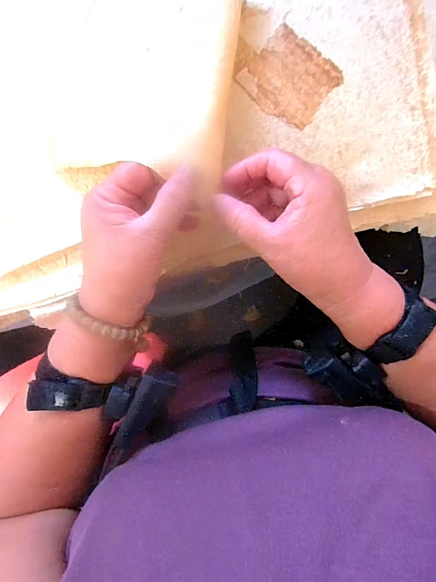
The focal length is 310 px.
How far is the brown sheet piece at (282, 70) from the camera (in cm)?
30.2
